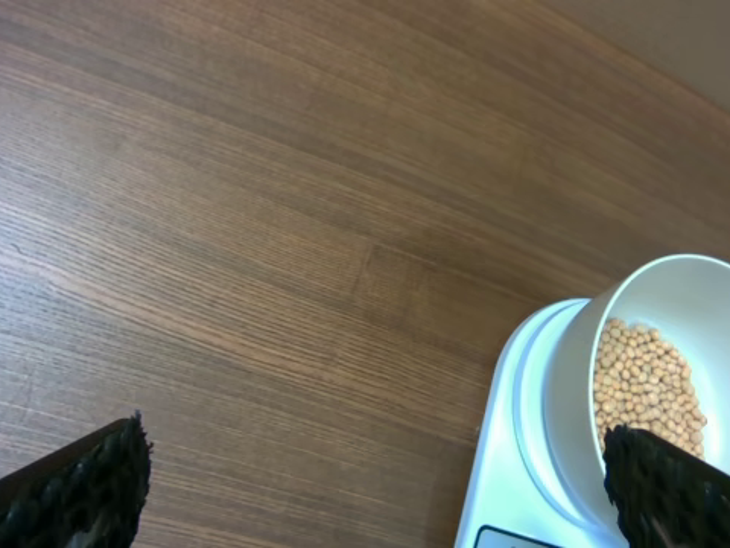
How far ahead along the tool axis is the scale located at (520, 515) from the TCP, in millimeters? 123
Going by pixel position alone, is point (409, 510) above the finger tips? no
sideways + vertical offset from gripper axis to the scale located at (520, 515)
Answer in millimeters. right 77, then down 177
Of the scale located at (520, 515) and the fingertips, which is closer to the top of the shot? the fingertips
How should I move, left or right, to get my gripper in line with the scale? right
